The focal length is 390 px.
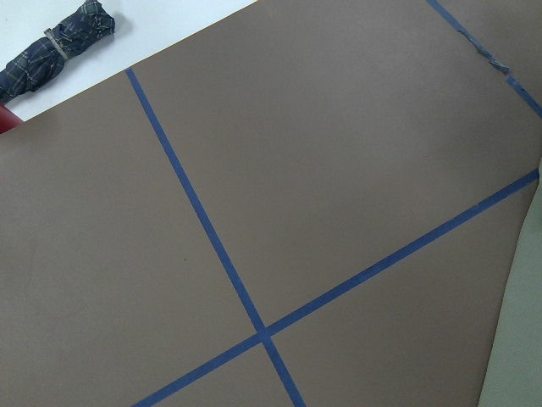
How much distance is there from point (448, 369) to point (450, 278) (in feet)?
0.287

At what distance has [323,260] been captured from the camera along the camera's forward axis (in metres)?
0.424

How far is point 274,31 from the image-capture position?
537 millimetres

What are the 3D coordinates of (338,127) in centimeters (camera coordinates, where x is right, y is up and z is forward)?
(8.1, 9.5, 47.7)

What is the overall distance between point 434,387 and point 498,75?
0.368 m

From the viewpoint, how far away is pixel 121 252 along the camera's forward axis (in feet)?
1.484

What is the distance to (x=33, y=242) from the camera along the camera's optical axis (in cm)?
46.8

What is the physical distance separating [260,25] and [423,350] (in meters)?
0.453

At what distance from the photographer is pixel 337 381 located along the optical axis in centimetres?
38.3

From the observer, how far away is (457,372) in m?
0.374

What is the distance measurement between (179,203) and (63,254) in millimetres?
146

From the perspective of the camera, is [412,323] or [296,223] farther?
[296,223]

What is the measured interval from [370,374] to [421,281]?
10.7cm

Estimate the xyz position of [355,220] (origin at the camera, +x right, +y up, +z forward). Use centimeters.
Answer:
(9.3, -1.6, 43.6)

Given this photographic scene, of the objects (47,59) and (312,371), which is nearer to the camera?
(312,371)

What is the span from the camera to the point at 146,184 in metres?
0.479

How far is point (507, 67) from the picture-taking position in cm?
47.9

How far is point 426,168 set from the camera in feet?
1.466

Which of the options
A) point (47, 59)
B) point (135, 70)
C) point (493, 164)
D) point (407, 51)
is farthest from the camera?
point (47, 59)

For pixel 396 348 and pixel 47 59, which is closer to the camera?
pixel 396 348

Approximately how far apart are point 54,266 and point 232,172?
0.233m

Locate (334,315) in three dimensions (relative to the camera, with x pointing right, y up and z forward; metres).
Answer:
(0.064, -0.112, 0.404)

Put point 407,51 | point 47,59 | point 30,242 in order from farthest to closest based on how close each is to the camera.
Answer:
point 47,59, point 407,51, point 30,242
